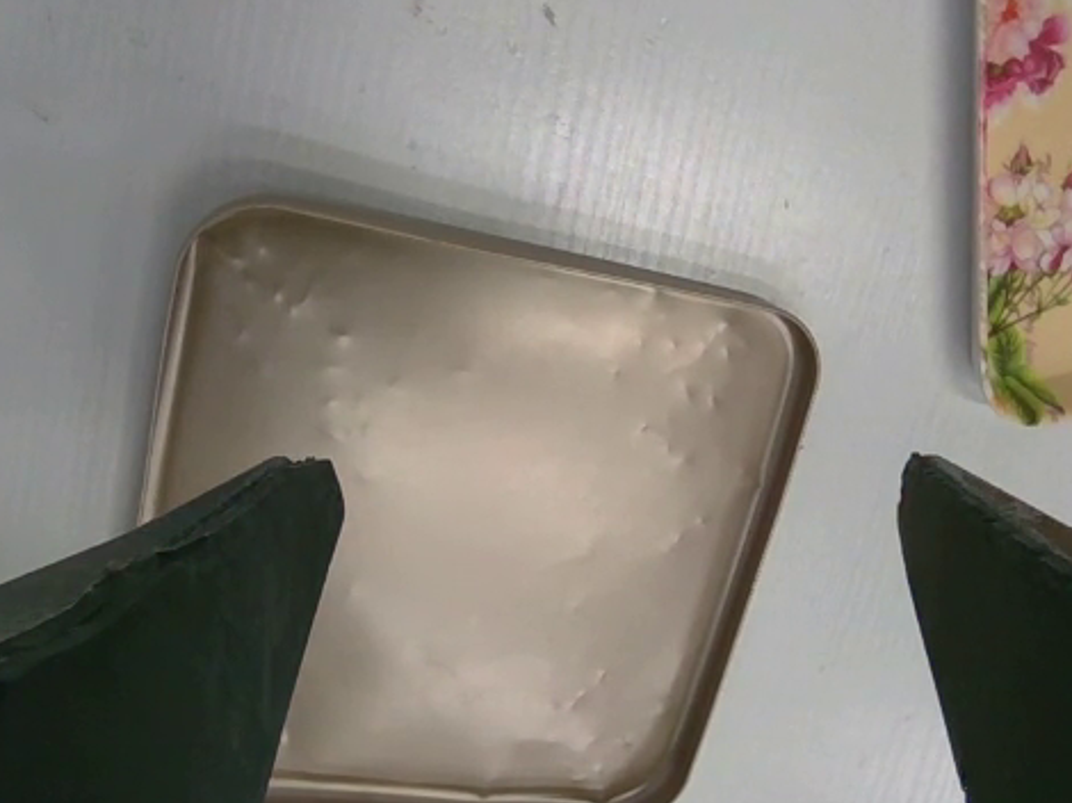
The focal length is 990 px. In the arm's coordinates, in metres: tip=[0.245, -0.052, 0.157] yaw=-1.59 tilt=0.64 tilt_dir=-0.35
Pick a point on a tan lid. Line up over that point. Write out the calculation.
Tan lid: pixel (473, 480)
Going straight down, the gripper lands at: (498, 283)
Gap right in the image ≈ -0.010 m
Gap up in the image ≈ -0.059 m
Image right, in the arm's axes = (cos(yaw), sin(yaw)) = (cos(-1.59), sin(-1.59)) = (-0.019, -1.000)
Image up, in the arm's axes = (-sin(yaw), cos(yaw)) = (1.000, -0.019)
Move = gap right × image right + gap up × image up = -0.010 × (-0.019, -1.000) + (-0.059) × (1.000, -0.019) = (-0.059, 0.011) m
New position = tip + move = (0.245, -0.052) + (-0.059, 0.011) = (0.186, -0.041) m
Length of the move = √((-0.059)² + 0.011²) = 0.060 m
Lined up already (within 0.02 m)? 0.060 ≥ 0.02, so no
